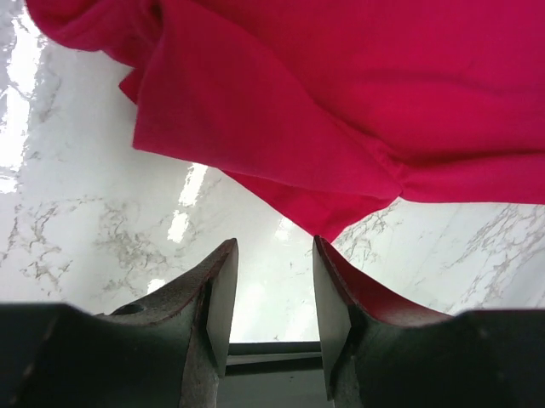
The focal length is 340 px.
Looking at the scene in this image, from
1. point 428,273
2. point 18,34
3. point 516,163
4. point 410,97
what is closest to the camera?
point 18,34

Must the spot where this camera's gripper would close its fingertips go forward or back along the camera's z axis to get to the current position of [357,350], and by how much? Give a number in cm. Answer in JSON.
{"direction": "back", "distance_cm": 8.2}

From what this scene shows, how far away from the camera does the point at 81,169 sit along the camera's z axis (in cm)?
16.1

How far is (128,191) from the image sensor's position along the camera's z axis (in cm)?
17.6

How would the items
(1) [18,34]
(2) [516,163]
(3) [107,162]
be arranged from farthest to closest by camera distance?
(2) [516,163]
(3) [107,162]
(1) [18,34]

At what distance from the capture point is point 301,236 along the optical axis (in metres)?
0.241

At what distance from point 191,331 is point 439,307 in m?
0.381

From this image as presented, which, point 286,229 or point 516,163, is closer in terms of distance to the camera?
point 286,229

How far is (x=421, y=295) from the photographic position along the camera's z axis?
34.9cm

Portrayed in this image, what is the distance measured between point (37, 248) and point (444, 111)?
0.266m

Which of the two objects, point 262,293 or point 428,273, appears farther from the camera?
point 428,273

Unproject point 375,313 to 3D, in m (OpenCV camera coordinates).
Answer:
(0.021, 0.023, 0.071)

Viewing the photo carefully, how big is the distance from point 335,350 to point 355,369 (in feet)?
0.078

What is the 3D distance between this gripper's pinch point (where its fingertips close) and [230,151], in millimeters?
53

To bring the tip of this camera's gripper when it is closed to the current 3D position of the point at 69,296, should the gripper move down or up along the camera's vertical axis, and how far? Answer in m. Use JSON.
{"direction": "down", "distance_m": 0.034}

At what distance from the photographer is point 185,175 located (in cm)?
18.4

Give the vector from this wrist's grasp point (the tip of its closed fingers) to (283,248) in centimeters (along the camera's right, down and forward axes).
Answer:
(0.6, 1.2, 9.0)

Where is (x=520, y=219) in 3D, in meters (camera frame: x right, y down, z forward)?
(0.266, 0.015, 0.360)

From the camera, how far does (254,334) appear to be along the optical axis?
272 millimetres

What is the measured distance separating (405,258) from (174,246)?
21.0 cm

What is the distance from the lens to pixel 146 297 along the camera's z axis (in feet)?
0.273

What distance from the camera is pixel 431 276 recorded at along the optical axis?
0.339 meters

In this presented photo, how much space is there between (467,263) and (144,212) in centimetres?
33.3

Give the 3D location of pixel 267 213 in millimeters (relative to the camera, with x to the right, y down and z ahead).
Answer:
(-6, 5, 219)

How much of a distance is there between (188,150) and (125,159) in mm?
36

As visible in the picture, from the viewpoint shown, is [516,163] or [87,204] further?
[516,163]

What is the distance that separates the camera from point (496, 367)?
0.031 m
